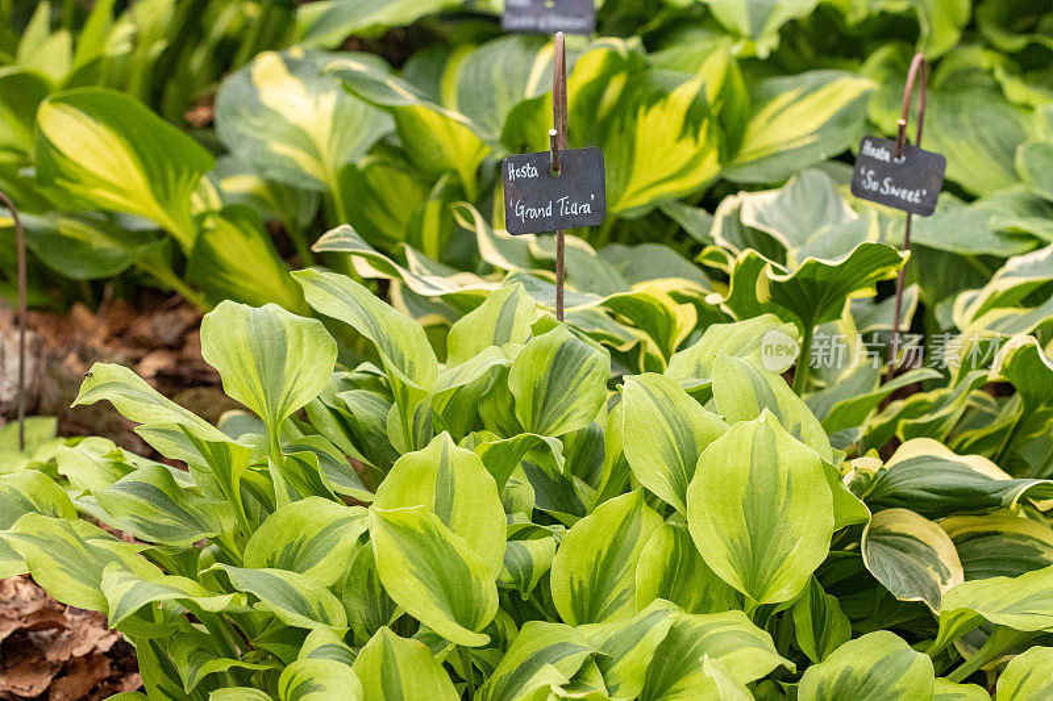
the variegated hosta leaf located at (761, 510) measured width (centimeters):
8.4
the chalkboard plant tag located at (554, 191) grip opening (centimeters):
7.2
